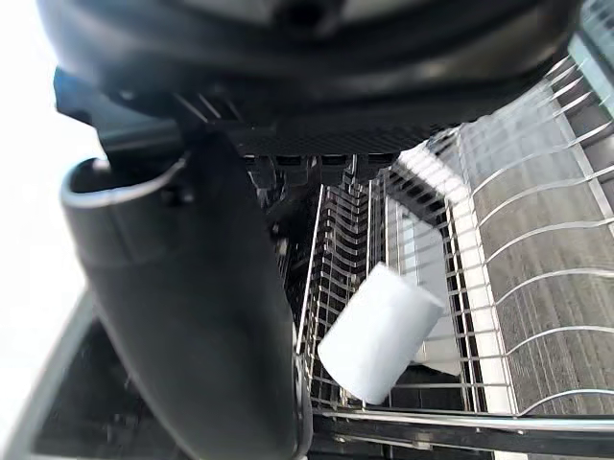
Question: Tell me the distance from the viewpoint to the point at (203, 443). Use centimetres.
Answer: ~6.6 centimetres

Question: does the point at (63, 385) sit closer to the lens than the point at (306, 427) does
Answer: no

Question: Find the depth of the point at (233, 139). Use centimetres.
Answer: ~6.4 centimetres

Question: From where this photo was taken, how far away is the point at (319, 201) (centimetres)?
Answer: ~46.2 centimetres

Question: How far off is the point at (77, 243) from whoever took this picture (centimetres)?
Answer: ~4.6 centimetres

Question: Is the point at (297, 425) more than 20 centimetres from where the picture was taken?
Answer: no

